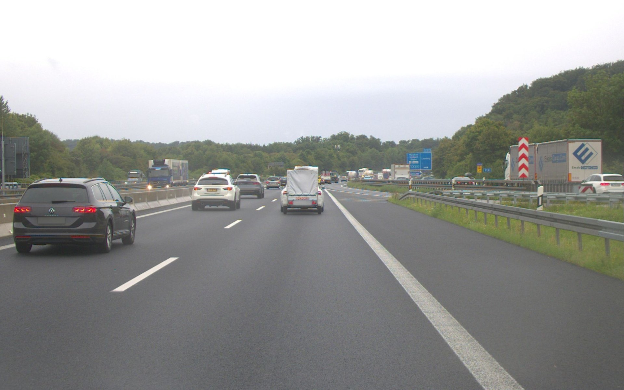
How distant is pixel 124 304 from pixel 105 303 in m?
0.24

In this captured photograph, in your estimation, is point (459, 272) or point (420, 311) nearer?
point (420, 311)

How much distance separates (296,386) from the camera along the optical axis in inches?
323

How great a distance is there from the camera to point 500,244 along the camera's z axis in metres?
25.1

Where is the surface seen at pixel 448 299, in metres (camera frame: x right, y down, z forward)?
(1.73, 1.34, 13.85)

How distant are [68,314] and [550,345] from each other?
5196 mm

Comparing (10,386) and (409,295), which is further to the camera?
(409,295)

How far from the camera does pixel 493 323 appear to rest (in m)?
11.6

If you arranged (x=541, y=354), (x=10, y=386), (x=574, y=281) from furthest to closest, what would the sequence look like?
1. (x=574, y=281)
2. (x=541, y=354)
3. (x=10, y=386)

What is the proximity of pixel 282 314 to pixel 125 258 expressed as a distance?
850cm

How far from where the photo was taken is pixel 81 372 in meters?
8.66

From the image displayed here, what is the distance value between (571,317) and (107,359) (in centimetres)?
545

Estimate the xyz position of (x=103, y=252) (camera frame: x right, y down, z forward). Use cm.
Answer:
(-385, 113, 2073)

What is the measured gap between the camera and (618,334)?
35.7 feet

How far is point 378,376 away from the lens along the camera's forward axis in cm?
857

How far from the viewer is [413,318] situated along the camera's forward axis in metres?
12.1

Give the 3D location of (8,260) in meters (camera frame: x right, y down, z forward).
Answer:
(-5.25, 1.20, 19.41)

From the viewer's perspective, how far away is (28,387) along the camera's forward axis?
26.1 ft

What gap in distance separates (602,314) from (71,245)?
1084 cm

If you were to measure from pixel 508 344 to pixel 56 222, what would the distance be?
38.4 feet

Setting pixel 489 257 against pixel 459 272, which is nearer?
pixel 459 272

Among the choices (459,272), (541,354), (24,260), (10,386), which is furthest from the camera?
(24,260)

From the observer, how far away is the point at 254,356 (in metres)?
9.59
